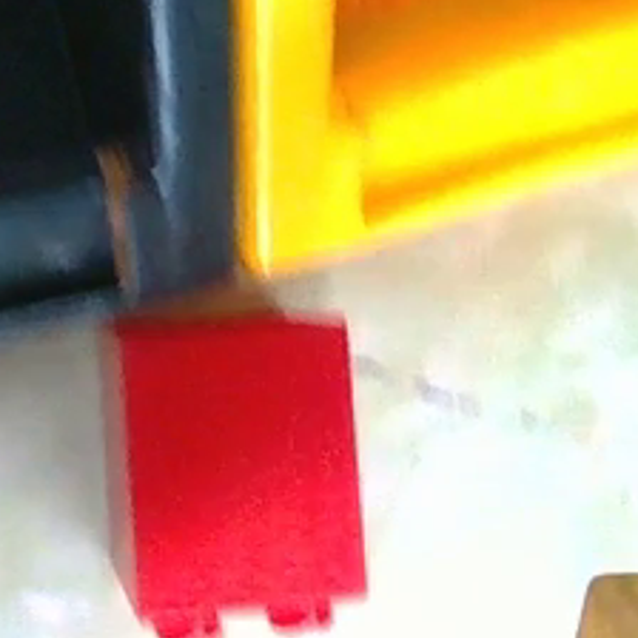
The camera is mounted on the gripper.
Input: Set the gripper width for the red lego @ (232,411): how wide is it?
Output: Just about 3.3 cm.
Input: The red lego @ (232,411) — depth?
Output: Around 15.1 cm.
